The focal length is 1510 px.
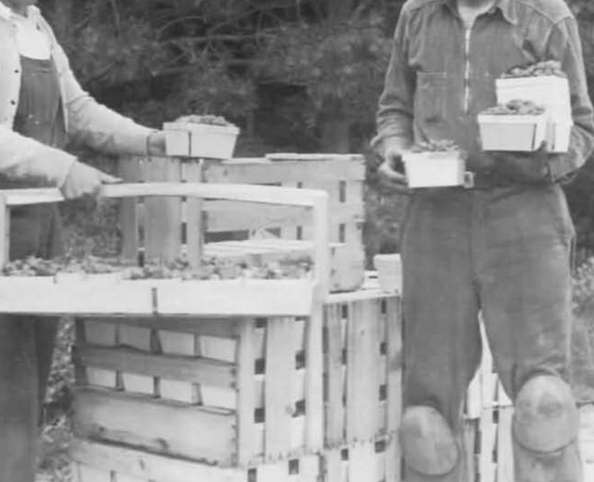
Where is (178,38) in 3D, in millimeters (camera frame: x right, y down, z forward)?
(-651, -1115, 8273)

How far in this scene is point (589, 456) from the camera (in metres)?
6.97

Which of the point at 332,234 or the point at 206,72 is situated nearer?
the point at 332,234

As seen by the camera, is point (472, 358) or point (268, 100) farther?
point (268, 100)

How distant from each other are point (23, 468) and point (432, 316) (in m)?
1.39

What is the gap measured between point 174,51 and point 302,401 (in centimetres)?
384

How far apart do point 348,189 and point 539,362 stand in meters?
0.84

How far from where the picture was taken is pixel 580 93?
4.85m

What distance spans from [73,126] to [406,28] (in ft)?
3.80

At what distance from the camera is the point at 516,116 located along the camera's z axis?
4.48 metres

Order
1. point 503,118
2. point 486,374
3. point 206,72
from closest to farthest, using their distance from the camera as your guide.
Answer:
point 503,118, point 486,374, point 206,72

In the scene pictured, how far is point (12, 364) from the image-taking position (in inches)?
183

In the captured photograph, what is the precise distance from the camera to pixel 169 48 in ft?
26.6

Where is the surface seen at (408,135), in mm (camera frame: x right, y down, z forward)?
(371, -353, 5056)

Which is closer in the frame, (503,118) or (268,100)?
(503,118)

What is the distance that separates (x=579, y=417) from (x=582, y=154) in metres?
0.85

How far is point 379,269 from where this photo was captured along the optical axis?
511 centimetres

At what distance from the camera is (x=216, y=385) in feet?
14.9

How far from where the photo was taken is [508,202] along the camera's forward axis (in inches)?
187

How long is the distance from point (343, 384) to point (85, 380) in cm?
85

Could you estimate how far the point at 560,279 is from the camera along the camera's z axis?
4765 millimetres

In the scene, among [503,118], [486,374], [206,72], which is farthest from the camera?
[206,72]

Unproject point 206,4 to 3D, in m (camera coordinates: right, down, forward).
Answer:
(-0.49, -1.28, 8.12)
